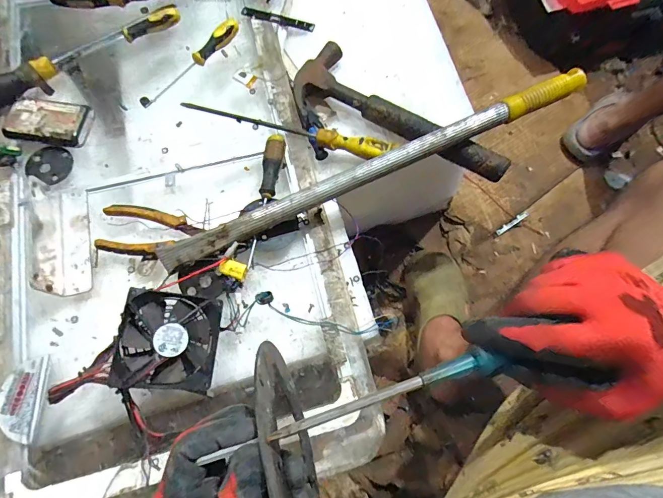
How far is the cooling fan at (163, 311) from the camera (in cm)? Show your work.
Edge pixels: (172, 292), (157, 389)
True size across the view ≈ 9.9 cm
Size in the image = √((172 - 157)² + (389 - 292)²) = 98 px
Focal length ≈ 370 px
Depth = focal length · true size / size in the image = 370 · 9.9 / 98 = 37.4 cm
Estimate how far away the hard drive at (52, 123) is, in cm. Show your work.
Edge pixels: (0, 119), (88, 132)
True size across the view ≈ 11.6 cm
Size in the image = √((88 - 0)² + (132 - 119)²) = 89 px
Depth = focal length · true size / size in the image = 370 · 11.6 / 89 = 48.2 cm
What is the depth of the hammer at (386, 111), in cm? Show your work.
Edge pixels: (309, 59), (494, 182)
True size across the view ≈ 29.4 cm
Size in the image = √((494 - 309)² + (182 - 59)²) = 222 px
Depth = focal length · true size / size in the image = 370 · 29.4 / 222 = 49.0 cm
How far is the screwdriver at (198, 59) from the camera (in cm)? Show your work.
Edge pixels: (145, 108), (237, 21)
True size across the view ≈ 17.8 cm
Size in the image = √((237 - 145)² + (108 - 21)²) = 127 px
Depth = focal length · true size / size in the image = 370 · 17.8 / 127 = 51.9 cm
